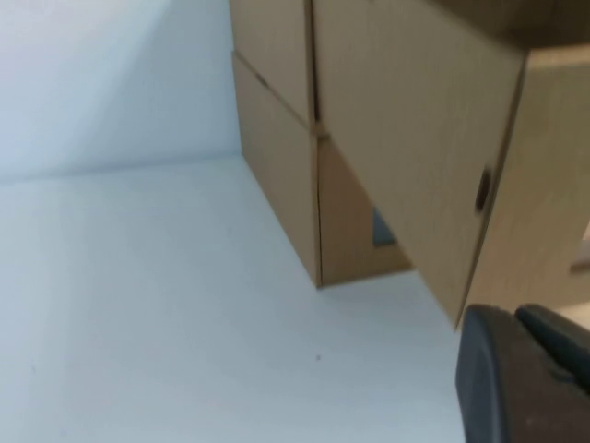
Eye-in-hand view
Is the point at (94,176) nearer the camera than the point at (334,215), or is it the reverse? point at (334,215)
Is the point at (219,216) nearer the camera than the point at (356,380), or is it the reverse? point at (356,380)
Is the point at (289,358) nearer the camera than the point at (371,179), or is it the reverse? point at (371,179)
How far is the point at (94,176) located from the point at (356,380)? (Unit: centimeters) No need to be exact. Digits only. 39
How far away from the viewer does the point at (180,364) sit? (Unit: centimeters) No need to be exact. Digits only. 34
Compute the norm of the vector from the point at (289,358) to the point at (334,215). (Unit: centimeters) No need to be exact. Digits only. 10
